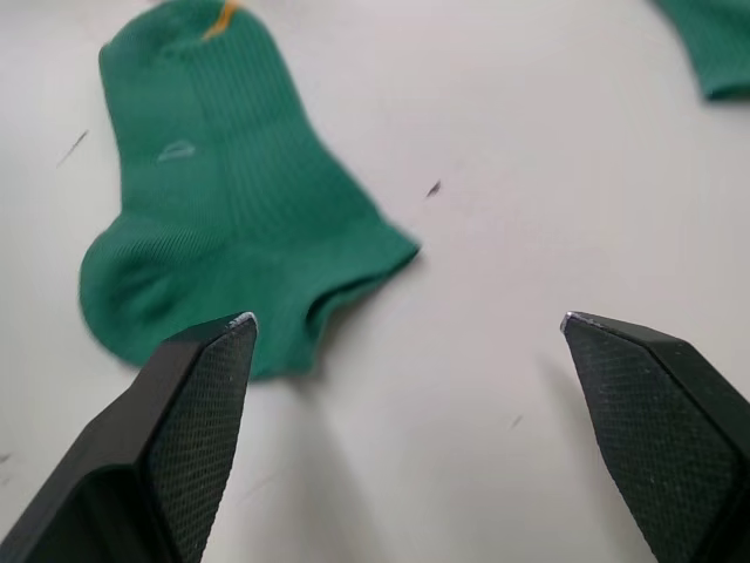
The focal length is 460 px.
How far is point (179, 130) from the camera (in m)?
0.19
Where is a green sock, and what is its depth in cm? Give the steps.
Position in the image: (243, 217)
Edge pixels: (80, 292), (312, 130)
Apparent span = sqrt((312 - 80)^2 + (292 - 130)^2) = 283 px
True span ≈ 10.2 cm
Depth = focal length * true span / apparent span = 460 * 10.2 / 283 = 16.6 cm
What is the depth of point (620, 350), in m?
0.08
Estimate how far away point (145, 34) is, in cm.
21.8
